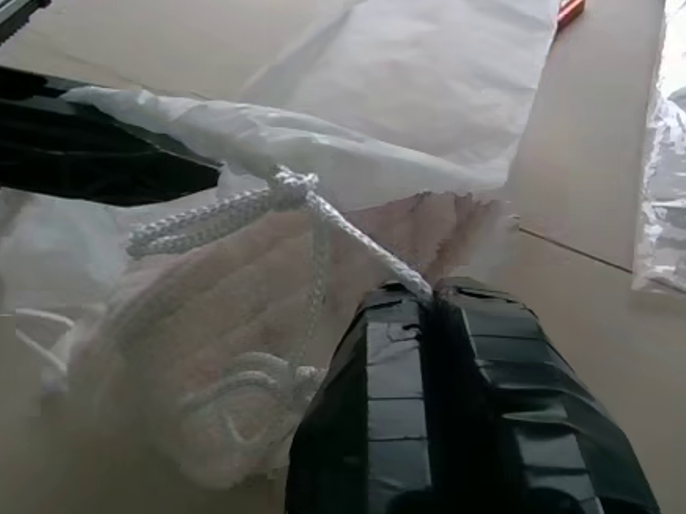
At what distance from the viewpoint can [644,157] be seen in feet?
0.816

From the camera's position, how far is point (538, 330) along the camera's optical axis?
0.241 ft

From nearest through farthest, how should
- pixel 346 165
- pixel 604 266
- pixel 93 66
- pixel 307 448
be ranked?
pixel 307 448
pixel 346 165
pixel 604 266
pixel 93 66

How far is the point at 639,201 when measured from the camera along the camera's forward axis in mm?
233

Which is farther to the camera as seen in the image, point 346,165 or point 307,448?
point 346,165

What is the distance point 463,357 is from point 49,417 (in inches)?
7.68

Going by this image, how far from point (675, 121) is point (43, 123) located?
24.3 cm

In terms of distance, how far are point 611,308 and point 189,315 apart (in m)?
0.138

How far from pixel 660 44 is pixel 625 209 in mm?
128

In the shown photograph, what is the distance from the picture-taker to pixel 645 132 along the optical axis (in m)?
0.259

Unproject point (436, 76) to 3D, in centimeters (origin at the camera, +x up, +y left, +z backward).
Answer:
(5.1, -2.6, -17.1)

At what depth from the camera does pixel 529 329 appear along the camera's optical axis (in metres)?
0.073

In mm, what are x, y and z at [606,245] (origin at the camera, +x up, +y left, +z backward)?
(4, -96, -223)

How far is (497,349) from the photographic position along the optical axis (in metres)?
0.068

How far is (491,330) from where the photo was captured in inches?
2.82

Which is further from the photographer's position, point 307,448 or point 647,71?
point 647,71

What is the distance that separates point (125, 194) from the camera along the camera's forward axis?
14.7cm

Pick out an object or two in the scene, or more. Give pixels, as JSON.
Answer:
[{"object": "thin white cord", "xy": [337, 220]}, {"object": "towel", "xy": [236, 335]}]
